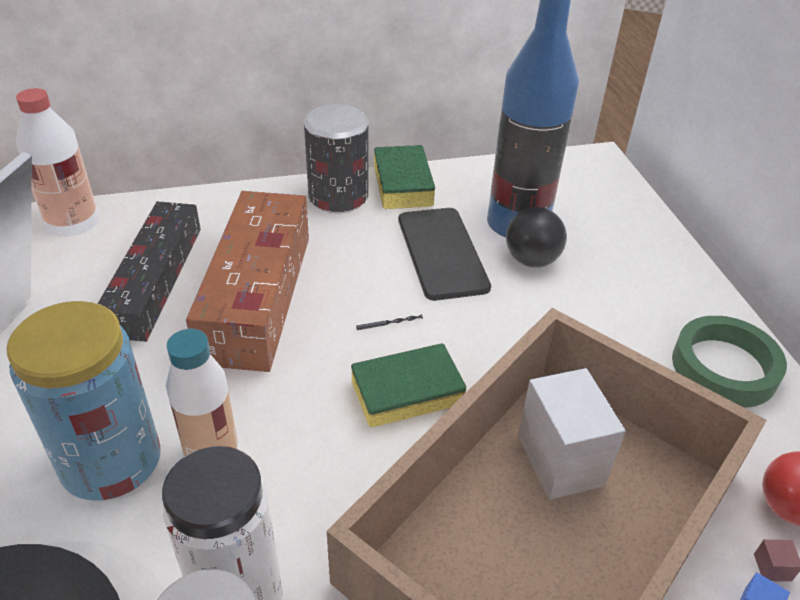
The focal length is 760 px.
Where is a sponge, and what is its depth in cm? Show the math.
Pixel: (407, 384)
Edges: (357, 396), (458, 371)
Size in pixels = √((458 - 357)² + (396 - 371)²) = 104 px
True size ≈ 9.7 cm
Distance = focal length · true size / size in pixels = 760 · 9.7 / 104 = 70.9 cm
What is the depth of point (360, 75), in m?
0.99
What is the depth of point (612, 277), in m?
0.85
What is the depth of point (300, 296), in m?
0.81
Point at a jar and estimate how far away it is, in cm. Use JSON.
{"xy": [85, 398], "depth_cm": 54.0}
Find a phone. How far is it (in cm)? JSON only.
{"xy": [443, 254], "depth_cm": 85.9}
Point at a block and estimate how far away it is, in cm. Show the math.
Pixel: (569, 433)
Edges: (544, 377), (597, 487)
Size in pixels = √((597 - 544)² + (487 - 377)²) = 122 px
True size ≈ 10.4 cm
Distance = focal length · true size / size in pixels = 760 · 10.4 / 122 = 64.8 cm
